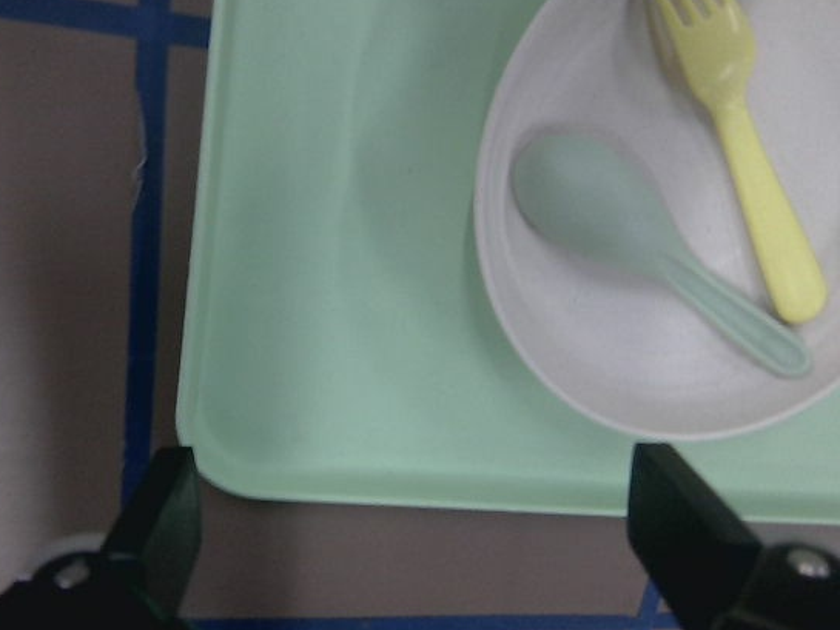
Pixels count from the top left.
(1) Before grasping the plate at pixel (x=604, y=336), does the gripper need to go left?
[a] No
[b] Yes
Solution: a
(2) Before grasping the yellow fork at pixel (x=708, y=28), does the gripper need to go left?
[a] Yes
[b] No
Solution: b
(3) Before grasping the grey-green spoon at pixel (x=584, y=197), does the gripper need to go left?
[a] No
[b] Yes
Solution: a
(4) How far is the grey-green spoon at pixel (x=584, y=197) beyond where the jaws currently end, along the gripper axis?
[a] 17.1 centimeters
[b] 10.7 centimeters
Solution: b
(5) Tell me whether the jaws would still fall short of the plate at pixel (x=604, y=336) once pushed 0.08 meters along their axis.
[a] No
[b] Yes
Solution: b
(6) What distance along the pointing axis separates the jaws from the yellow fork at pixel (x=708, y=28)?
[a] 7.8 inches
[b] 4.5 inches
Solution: b
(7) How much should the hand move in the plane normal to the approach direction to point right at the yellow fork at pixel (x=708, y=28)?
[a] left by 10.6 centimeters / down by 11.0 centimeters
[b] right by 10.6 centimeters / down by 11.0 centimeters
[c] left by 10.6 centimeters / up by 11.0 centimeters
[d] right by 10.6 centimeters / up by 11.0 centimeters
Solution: d
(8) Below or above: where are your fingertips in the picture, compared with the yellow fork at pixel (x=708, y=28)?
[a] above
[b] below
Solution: b
